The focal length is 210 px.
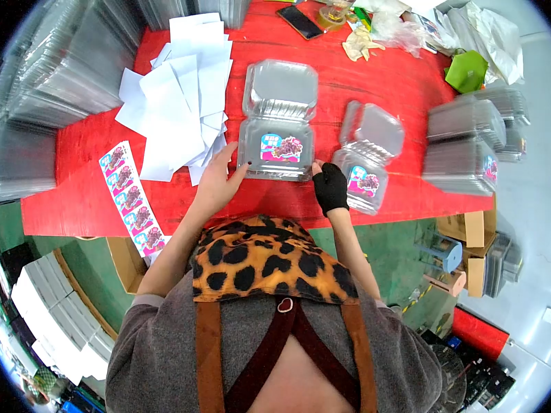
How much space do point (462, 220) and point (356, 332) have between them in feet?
7.95

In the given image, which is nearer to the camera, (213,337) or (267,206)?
(213,337)

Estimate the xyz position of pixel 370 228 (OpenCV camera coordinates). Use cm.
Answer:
(84.0, 19.4, 173.4)

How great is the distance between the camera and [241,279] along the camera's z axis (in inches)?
8.90

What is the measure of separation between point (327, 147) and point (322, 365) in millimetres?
532

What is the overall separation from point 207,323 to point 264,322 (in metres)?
0.06

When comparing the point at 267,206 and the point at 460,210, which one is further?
the point at 460,210

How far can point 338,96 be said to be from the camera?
555 mm

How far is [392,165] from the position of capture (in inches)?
23.93

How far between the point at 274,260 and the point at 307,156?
0.980ft

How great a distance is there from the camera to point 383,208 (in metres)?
0.61

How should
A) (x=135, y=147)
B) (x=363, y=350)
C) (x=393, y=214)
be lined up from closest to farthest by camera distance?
(x=363, y=350), (x=135, y=147), (x=393, y=214)

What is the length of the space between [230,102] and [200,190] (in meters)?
0.28

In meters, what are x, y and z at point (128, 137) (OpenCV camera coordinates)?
(-0.421, -0.198, 0.470)

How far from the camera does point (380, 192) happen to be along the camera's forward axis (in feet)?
1.81

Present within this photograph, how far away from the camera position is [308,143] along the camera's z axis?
0.47 m

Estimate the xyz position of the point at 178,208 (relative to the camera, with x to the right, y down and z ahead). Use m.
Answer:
(-0.252, 0.005, 0.511)

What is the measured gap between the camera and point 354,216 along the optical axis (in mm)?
607

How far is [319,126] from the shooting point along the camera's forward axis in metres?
0.56

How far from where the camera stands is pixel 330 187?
44.1 centimetres

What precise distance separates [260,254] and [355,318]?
0.14 m

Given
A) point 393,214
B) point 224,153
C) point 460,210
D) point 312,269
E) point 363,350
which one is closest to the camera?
point 363,350

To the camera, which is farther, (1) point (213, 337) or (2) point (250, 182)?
(2) point (250, 182)
